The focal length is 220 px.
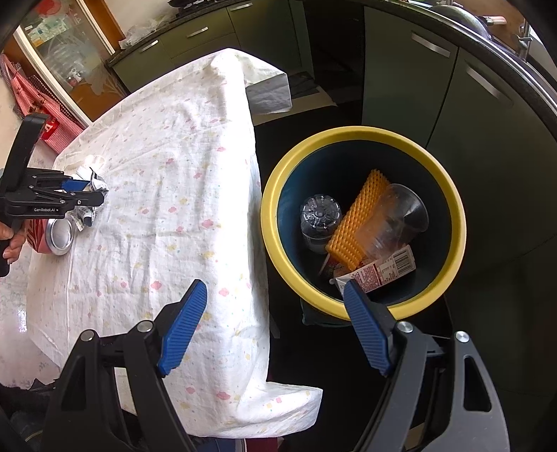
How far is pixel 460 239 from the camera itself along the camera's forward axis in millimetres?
168

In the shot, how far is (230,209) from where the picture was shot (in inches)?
7.46

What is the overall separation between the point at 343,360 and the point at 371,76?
1064 millimetres

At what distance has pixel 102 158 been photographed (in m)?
0.275

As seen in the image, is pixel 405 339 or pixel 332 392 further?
pixel 332 392

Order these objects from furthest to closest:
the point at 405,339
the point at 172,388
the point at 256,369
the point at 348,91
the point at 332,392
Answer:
the point at 348,91
the point at 332,392
the point at 256,369
the point at 172,388
the point at 405,339

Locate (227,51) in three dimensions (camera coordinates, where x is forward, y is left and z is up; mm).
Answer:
(306, 95, 333)

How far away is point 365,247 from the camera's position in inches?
10.35

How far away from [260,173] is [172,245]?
0.920 m

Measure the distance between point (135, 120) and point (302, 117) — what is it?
1.056 meters

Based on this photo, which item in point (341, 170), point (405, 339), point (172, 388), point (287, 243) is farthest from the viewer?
point (341, 170)

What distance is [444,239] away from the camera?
19.8 cm

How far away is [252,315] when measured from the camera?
0.644ft

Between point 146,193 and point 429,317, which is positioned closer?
point 146,193

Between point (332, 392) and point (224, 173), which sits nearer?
point (224, 173)

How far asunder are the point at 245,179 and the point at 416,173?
21.5cm

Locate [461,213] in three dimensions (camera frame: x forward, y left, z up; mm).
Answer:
(177, -202, 15)

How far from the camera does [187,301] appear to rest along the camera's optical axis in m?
0.091

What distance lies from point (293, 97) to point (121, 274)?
1468 millimetres

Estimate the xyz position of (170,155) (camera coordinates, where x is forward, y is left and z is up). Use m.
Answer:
(0.231, 0.130, 0.085)

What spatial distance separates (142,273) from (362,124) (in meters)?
1.042

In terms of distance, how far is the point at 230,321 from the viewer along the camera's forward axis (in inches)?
6.01

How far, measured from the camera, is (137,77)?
102.6cm
